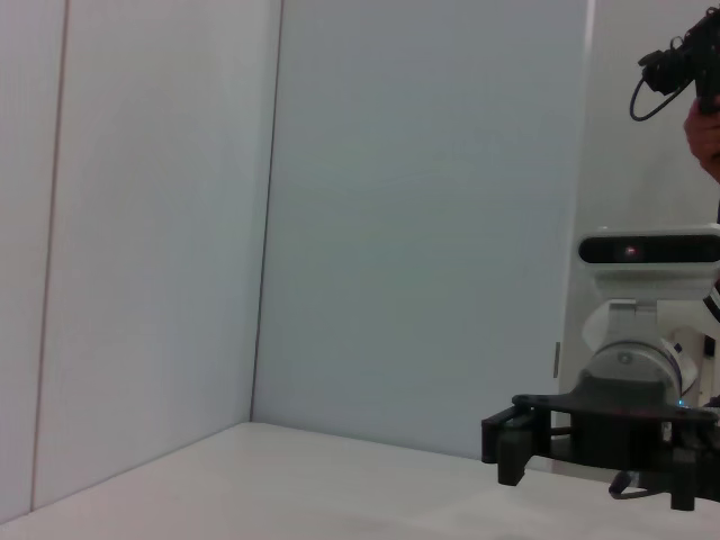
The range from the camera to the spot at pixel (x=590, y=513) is 698 mm.
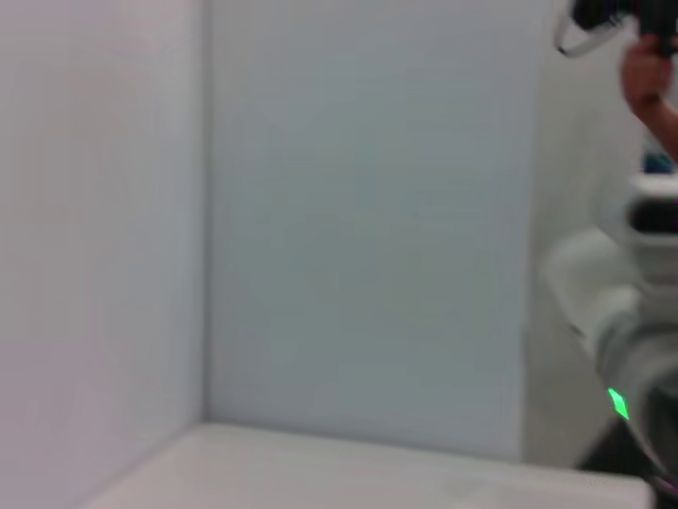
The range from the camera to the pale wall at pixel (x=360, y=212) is 797 mm.
